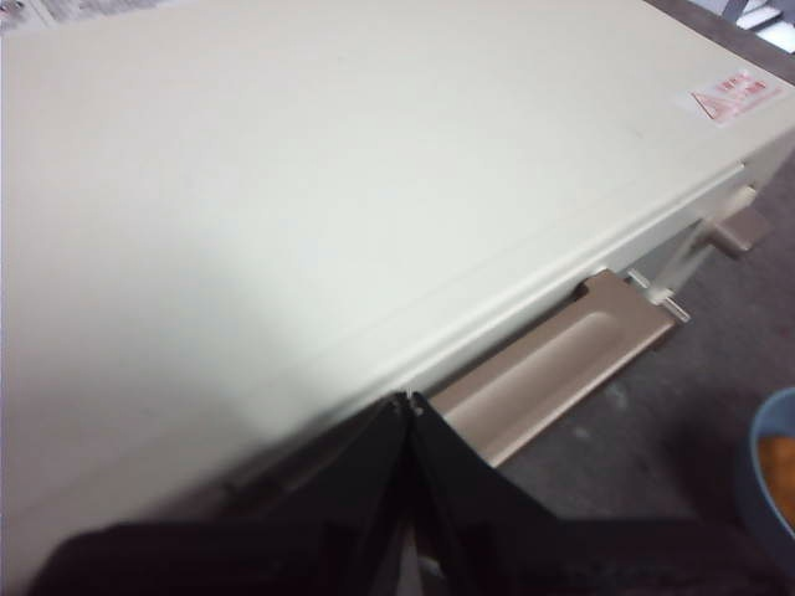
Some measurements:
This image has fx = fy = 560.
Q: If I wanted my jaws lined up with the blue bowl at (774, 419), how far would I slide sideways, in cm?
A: That's 21.1 centimetres right.
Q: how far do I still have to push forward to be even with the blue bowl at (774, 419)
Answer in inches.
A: Estimated 6.9 inches.
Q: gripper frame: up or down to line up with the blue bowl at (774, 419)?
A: It's down.
